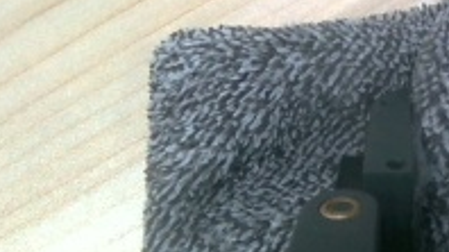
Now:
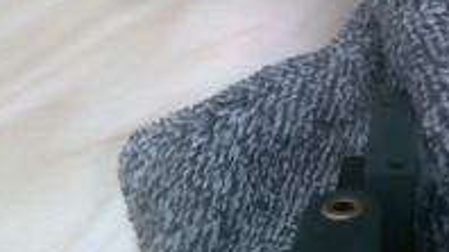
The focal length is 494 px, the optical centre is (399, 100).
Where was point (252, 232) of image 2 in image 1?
moved
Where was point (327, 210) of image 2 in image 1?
on the gripper
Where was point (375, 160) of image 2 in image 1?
on the gripper
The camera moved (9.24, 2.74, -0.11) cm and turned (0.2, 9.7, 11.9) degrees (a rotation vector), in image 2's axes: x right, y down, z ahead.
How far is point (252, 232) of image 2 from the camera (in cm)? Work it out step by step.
Match in image 1: it moved, so can't triangulate
Depth: about 8.3 cm
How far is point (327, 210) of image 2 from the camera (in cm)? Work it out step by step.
Match in image 1: it moves with the camera, so can't triangulate
Depth: about 6.4 cm
